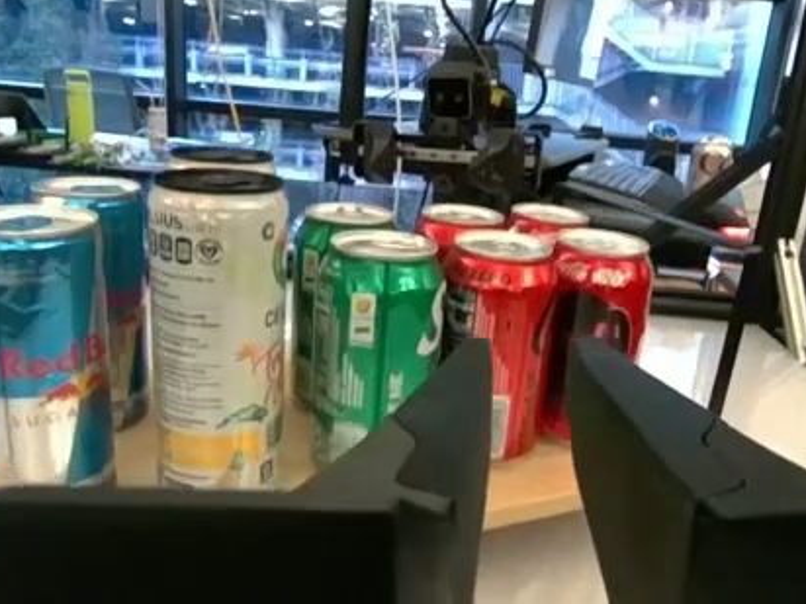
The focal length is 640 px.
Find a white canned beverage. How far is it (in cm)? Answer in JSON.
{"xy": [218, 206], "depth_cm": 24.7}
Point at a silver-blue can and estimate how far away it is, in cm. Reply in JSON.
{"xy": [26, 249], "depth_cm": 24.1}
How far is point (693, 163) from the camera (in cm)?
115.2
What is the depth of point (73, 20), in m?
3.23
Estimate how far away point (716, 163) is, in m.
1.10
